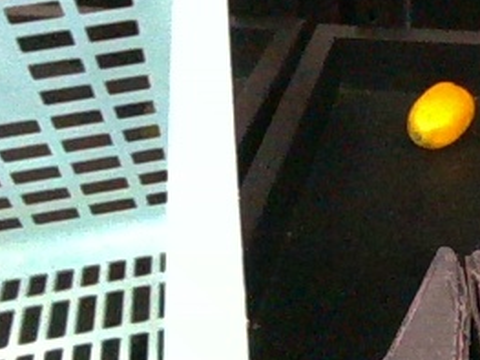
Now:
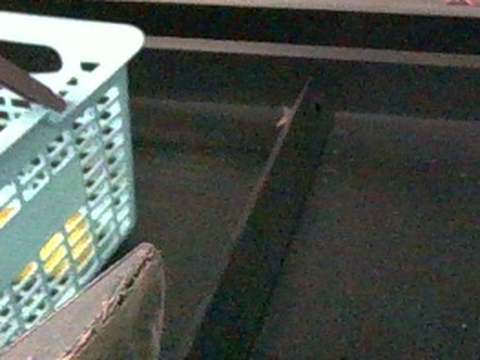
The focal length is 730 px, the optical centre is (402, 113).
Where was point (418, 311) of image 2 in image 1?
hidden
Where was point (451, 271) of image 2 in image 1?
hidden
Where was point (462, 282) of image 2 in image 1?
hidden
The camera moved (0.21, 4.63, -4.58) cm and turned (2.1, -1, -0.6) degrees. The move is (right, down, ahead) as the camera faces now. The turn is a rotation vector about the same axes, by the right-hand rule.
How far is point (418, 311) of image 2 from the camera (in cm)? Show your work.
Match in image 1: hidden, so can't triangulate
Depth ≈ 59.7 cm
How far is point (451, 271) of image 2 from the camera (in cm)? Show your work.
Match in image 1: hidden, so can't triangulate
Depth ≈ 63.4 cm
